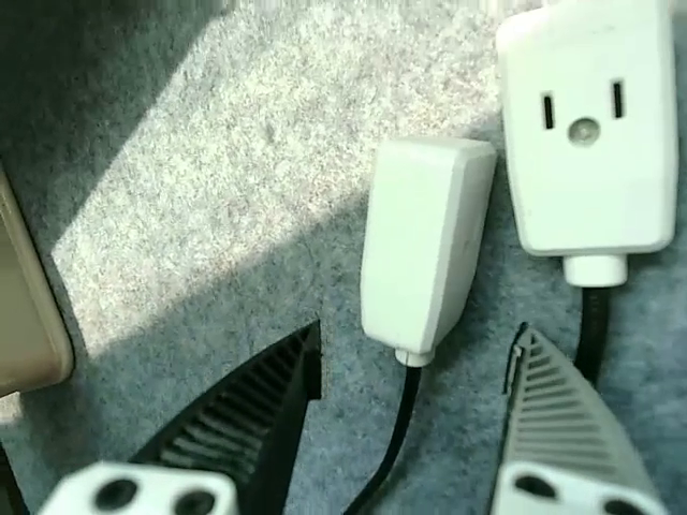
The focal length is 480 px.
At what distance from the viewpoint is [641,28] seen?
0.088m

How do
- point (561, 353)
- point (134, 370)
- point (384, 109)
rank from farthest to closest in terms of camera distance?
point (134, 370)
point (384, 109)
point (561, 353)

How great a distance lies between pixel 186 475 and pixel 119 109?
152 mm

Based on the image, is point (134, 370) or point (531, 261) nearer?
point (531, 261)

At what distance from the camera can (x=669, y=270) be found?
108 millimetres

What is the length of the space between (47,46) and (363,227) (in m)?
0.156

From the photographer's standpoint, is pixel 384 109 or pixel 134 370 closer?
pixel 384 109

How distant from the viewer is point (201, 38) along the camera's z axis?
158 millimetres

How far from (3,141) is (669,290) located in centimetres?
26.3

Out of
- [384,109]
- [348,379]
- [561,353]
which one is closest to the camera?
[561,353]

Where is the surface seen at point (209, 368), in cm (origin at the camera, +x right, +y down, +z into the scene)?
(-5.2, 4.2, 18.7)

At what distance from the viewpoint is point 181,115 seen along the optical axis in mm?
168

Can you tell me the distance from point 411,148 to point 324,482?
0.121 metres

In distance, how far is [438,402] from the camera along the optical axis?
142 millimetres

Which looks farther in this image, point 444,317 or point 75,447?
point 75,447

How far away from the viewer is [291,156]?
15.0 cm

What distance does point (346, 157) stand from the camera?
14.1cm

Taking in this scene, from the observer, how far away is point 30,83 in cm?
20.5

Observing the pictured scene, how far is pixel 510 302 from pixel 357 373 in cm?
5.4

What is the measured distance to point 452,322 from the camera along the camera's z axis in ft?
0.409

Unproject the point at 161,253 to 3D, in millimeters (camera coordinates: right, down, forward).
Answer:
(-70, -2, 187)

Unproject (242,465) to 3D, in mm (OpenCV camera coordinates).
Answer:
(-17, 35, 82)

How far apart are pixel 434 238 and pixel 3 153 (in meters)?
0.217
